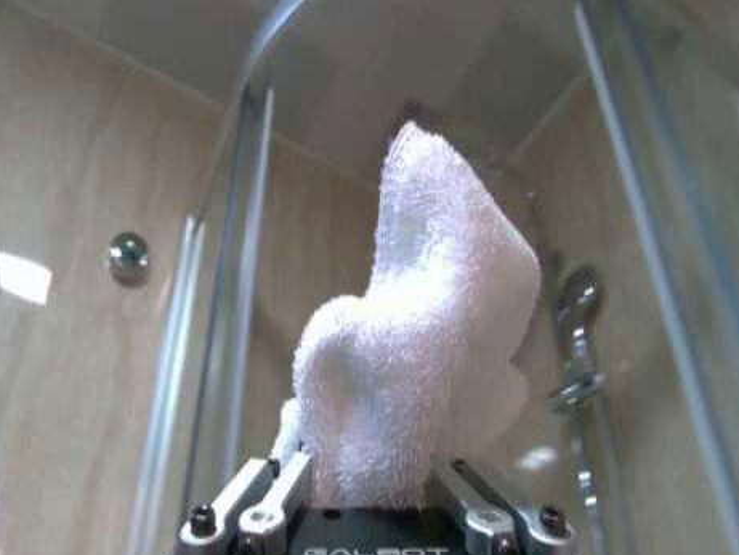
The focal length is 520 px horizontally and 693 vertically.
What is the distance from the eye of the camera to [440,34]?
1.306 m

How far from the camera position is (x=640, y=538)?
100.6cm

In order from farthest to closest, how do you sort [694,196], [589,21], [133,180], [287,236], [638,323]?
[287,236]
[133,180]
[638,323]
[589,21]
[694,196]

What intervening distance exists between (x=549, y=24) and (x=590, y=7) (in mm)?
505

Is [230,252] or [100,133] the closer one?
[230,252]

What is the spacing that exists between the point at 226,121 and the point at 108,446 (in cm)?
54.6

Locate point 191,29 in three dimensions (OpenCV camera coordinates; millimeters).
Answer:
(-465, -482, 1316)

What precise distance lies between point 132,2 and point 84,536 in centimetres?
95.0

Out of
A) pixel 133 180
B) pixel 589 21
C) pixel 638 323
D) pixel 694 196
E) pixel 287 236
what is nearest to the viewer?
pixel 694 196

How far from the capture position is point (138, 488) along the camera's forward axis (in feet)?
3.235

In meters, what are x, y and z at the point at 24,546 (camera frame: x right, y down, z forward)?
(-0.603, 0.352, 0.858)

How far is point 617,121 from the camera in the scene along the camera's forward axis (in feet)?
2.310

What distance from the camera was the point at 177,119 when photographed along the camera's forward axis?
138.5 cm

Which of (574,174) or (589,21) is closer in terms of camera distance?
(589,21)

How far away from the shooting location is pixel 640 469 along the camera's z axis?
1.036m

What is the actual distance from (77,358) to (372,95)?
0.877 meters

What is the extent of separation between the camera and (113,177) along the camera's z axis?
1.221 m

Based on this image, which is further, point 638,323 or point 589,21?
point 638,323

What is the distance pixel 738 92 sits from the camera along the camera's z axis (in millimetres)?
1020

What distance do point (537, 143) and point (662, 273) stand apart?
961 millimetres

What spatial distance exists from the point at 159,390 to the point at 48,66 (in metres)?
0.713

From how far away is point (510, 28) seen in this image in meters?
1.296

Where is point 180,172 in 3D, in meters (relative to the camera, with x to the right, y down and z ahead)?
(-0.499, -0.206, 1.327)
